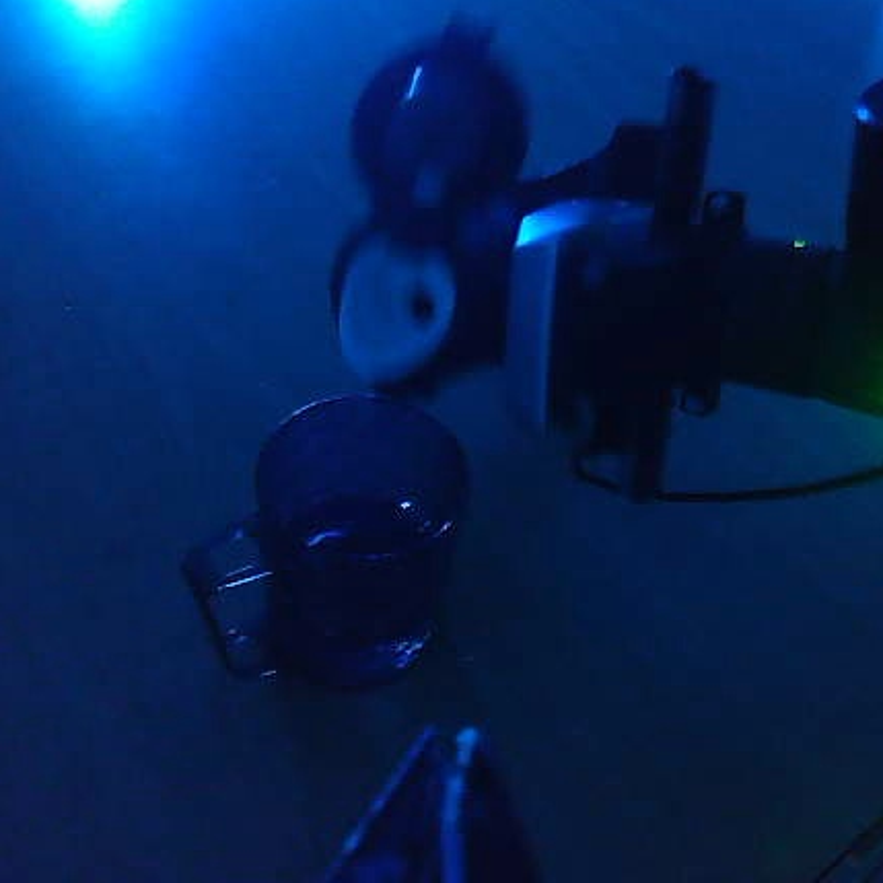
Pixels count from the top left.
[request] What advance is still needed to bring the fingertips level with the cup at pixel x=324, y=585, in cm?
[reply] 19.1
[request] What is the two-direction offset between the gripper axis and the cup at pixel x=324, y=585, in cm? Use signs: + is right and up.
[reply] [-6.9, -14.1]
